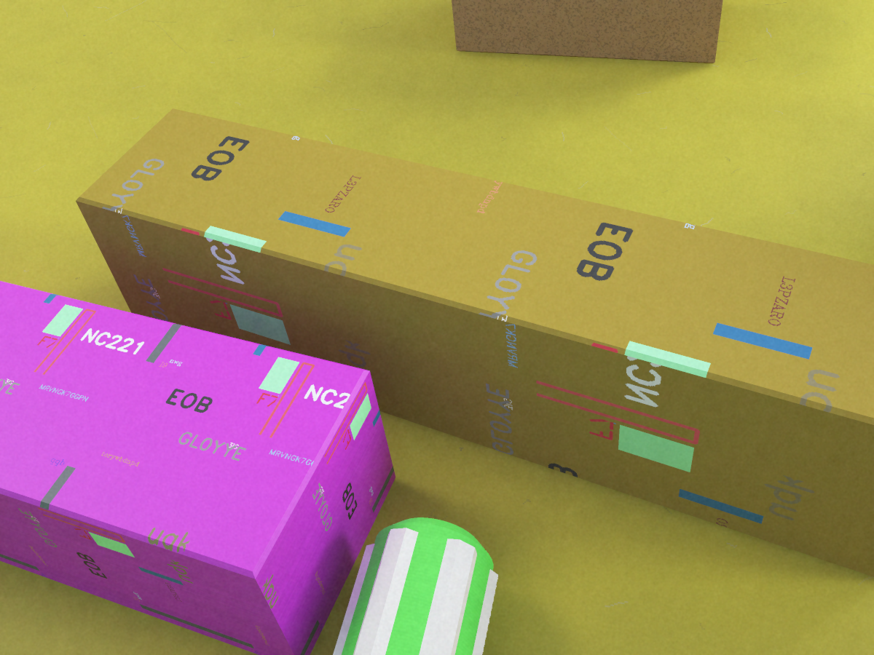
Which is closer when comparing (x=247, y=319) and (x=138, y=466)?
(x=138, y=466)

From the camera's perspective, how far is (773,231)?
10.16 inches

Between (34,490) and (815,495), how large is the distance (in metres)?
0.146

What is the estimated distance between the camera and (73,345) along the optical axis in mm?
200

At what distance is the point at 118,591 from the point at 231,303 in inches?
2.72

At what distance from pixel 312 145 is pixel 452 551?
10.4cm

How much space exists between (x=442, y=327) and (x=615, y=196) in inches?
4.04

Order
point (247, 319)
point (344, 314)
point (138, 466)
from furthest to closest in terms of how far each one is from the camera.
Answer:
point (247, 319) > point (344, 314) > point (138, 466)

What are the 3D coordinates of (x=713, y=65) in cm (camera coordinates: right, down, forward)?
(9.1, -8.7, 31.4)

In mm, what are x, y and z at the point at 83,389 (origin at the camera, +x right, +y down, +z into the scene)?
(-71, 13, 191)

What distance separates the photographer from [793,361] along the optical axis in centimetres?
16.8

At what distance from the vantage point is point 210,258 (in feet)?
0.703

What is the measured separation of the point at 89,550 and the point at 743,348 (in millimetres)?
129

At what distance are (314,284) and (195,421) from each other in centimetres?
4.0

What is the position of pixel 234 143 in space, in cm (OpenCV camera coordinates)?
(-4.9, -4.5, 23.0)

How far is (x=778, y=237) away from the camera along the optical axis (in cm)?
25.6

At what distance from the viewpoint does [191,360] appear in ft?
0.636

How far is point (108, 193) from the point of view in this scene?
222 millimetres

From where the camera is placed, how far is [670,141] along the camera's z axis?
0.289 meters

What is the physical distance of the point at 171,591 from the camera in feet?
0.596

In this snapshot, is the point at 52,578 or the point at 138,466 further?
the point at 52,578

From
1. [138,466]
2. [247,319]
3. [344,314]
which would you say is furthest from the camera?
[247,319]

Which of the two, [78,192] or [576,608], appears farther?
[78,192]
